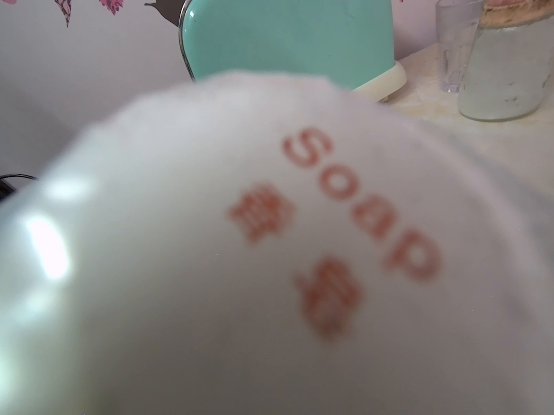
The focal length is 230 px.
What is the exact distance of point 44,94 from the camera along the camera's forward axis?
407mm

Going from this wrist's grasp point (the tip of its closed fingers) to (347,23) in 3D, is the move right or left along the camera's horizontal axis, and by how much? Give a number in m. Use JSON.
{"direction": "right", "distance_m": 0.079}

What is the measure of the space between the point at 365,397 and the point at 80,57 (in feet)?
1.84

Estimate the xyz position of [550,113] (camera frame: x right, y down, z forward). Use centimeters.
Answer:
(25.2, -8.1, 21.0)

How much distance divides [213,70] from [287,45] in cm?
8.7

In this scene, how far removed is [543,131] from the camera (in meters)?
0.20

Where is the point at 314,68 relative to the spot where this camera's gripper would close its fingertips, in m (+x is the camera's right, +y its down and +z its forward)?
(0.044, -0.203, 0.176)

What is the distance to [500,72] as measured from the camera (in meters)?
0.20

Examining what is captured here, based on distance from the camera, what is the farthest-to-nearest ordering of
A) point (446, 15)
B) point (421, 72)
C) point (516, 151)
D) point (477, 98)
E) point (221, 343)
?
point (421, 72)
point (446, 15)
point (477, 98)
point (516, 151)
point (221, 343)

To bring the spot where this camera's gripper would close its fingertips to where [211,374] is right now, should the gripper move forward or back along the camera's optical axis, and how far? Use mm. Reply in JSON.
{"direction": "back", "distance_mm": 50}

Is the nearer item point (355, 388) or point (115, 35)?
point (355, 388)

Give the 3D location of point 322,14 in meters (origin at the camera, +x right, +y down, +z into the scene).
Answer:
(0.050, -0.197, 0.248)

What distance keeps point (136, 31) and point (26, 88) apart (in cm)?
21.6

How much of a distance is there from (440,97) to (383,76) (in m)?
0.07

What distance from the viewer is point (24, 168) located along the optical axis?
0.47 meters

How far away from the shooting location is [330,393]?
4.6 centimetres

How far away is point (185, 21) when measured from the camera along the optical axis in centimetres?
23.5

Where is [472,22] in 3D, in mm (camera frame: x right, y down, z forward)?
(201, -177, 231)

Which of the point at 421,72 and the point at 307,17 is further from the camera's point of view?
the point at 421,72

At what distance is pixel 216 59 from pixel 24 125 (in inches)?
17.28

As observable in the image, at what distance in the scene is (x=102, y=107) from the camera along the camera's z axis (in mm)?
434

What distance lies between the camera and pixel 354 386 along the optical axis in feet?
0.22

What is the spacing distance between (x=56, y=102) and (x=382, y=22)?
1.794 ft

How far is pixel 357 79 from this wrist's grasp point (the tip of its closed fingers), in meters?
0.30

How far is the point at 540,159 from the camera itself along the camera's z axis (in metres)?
0.18

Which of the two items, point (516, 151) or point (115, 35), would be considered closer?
point (516, 151)

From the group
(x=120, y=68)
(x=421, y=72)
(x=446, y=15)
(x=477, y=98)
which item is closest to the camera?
(x=477, y=98)
